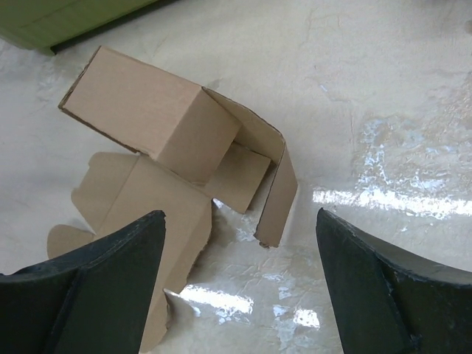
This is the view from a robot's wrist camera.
> Tell me whether the box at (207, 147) is left or right of the end effector.
left
> how far do the fingers have to go forward to get to the box
Measure in centimetres.
6.8 cm
